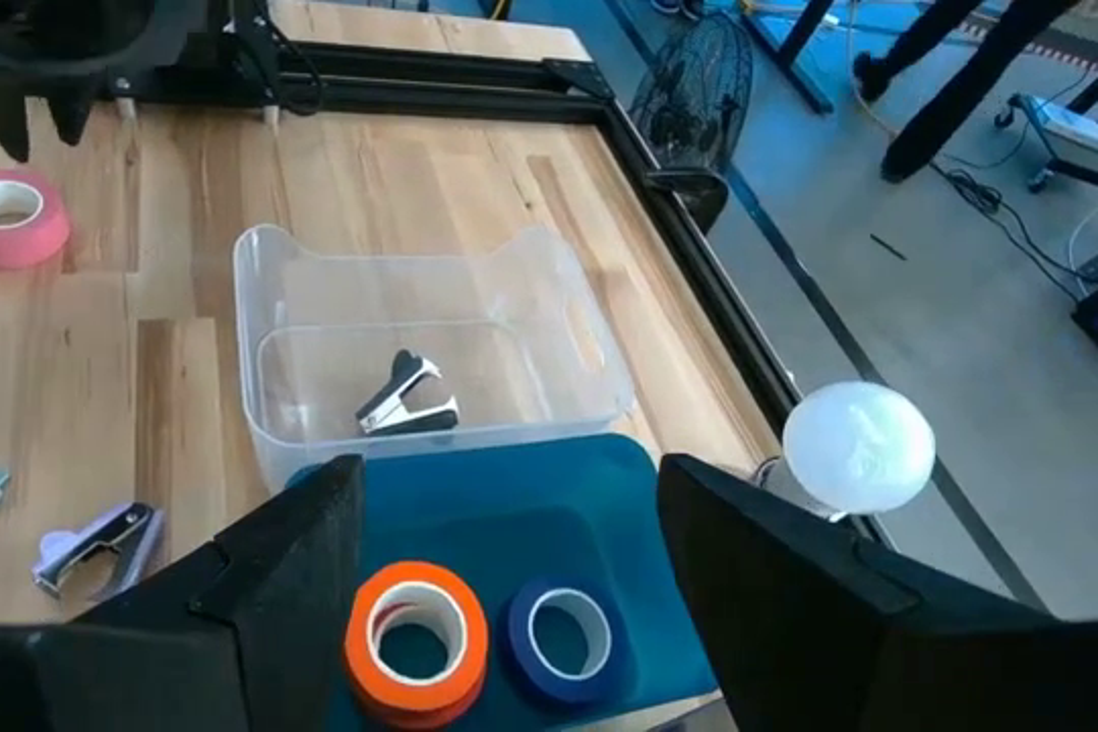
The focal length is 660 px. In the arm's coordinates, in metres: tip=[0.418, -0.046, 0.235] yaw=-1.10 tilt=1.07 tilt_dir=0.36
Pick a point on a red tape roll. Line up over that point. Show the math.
Red tape roll: pixel (415, 631)
Spot straight below the gripper: below the image
Error right in the image: about 0.011 m
Error up in the image: about 0.045 m
Image right, in the arm's axes = (cos(yaw), sin(yaw)) = (cos(-1.10), sin(-1.10)) = (0.454, -0.891)
Image up, in the arm's axes = (-sin(yaw), cos(yaw)) = (0.891, 0.454)
Move = error right * image right + error up * image up = 0.011 * (0.454, -0.891) + 0.045 * (0.891, 0.454) = (0.045, 0.011) m
Goal = tip + move = (0.418, -0.046) + (0.045, 0.011) = (0.463, -0.035) m
Distance to move = sqrt(0.045^2 + 0.011^2) = 0.046 m
Lined up before moving (within 0.02 m)? 0.046 >= 0.02, so no
